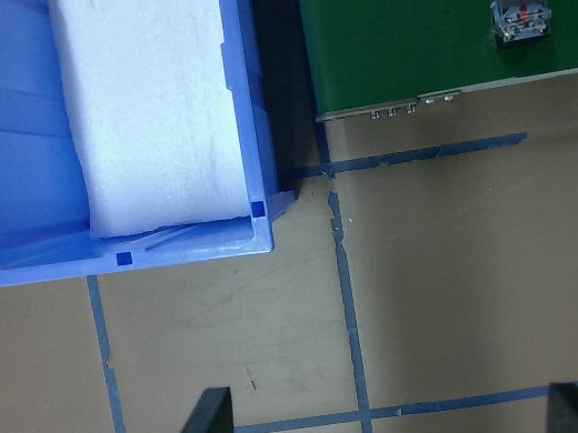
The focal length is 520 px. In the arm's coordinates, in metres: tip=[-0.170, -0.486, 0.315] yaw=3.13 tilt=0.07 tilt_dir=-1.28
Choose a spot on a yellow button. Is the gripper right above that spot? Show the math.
Yellow button: pixel (517, 2)
Spot straight below the gripper: (369, 257)
Error right in the image ≈ 0.109 m
Error up in the image ≈ 0.196 m
Image right, in the arm's axes = (cos(yaw), sin(yaw)) = (cos(3.13), sin(3.13)) = (-1.000, 0.012)
Image up, in the arm's axes = (-sin(yaw), cos(yaw)) = (-0.012, -1.000)
Move = error right × image right + error up × image up = 0.109 × (-1.000, 0.012) + 0.196 × (-0.012, -1.000) = (-0.111, -0.195) m
New position = tip + move = (-0.170, -0.486) + (-0.111, -0.195) = (-0.281, -0.681) m
Distance to move = √((-0.111)² + (-0.195)²) = 0.224 m
Lined up (within 0.02 m)? 0.224 ≥ 0.02, so no
